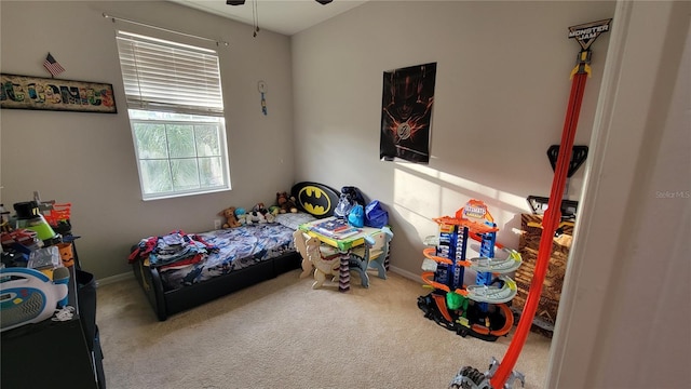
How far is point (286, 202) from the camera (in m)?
3.662
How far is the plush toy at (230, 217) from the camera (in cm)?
324.2
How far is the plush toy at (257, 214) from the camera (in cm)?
335.4
